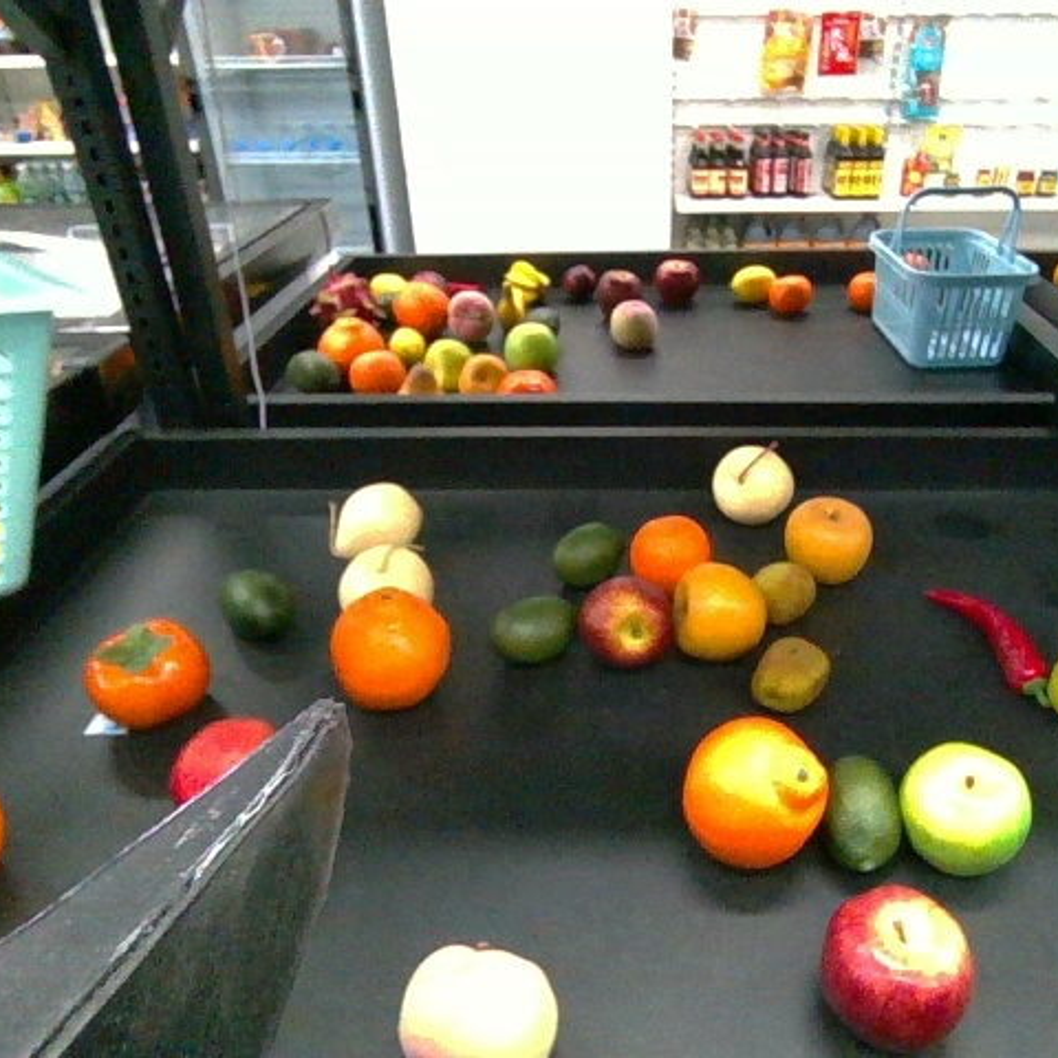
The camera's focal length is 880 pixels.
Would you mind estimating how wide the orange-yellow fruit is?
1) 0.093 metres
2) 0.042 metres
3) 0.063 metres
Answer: 1
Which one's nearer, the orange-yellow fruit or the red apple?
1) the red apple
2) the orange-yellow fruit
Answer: 1
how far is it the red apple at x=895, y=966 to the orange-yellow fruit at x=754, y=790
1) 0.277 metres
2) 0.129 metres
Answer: 2
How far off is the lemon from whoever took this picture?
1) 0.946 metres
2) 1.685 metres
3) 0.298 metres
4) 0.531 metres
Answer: 2
